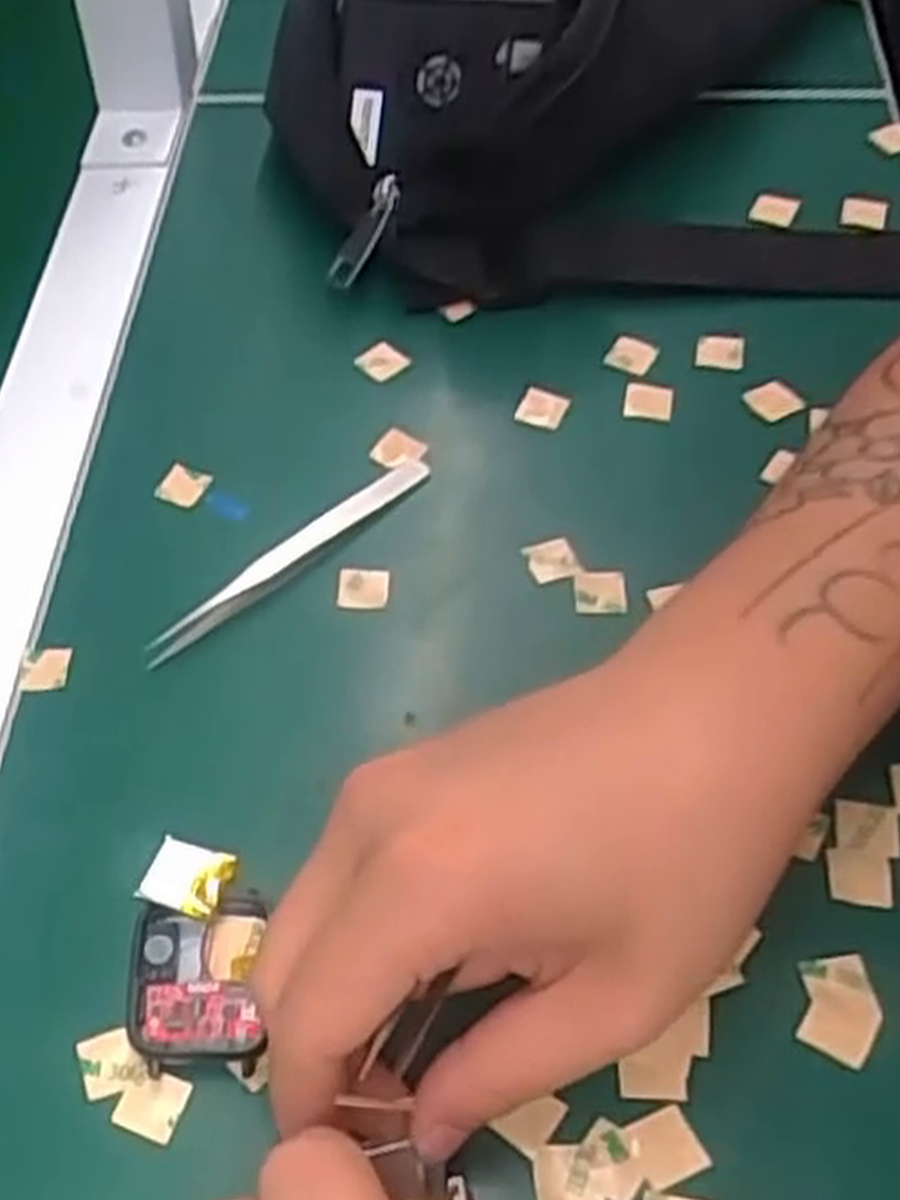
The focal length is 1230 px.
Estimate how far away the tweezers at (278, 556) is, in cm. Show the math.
Edge pixels: (146, 660), (427, 461)
Real size across the line of sight ~ 11.0 cm
Size in the image = sqrt((427 - 146)**2 + (660 - 461)**2) = 344 px
Depth = focal length * real size / size in the image = 1230 * 11.0 / 344 = 39.3 cm
